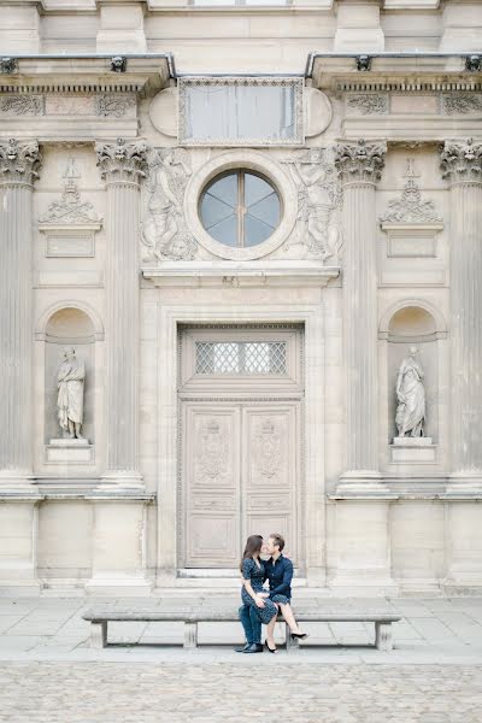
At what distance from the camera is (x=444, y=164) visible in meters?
20.1

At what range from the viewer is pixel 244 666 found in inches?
519

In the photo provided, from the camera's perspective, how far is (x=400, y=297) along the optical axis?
66.1 feet

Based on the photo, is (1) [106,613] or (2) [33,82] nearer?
(1) [106,613]

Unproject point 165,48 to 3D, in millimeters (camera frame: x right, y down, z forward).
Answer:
(-1233, -5121, 20484)

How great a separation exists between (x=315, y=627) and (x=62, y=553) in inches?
203

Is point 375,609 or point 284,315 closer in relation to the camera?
point 375,609

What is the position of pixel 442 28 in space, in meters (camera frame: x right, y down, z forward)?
(3.28, -5.41, 20.31)

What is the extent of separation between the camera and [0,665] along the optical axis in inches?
520

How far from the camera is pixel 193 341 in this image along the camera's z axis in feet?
67.2

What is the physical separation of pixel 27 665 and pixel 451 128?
11.3 m

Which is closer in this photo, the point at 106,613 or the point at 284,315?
the point at 106,613

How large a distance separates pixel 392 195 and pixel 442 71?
6.89 feet

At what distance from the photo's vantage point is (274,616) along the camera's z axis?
14.1 meters

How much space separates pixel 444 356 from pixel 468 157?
3.18 m

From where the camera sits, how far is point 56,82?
1992 cm

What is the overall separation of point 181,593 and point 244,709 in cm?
834

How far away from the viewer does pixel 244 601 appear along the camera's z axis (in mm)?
14203

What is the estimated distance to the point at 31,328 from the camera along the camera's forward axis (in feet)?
65.8

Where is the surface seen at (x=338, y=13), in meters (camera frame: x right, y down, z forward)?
(1.57, -5.63, 20.25)

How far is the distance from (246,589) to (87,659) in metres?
1.94
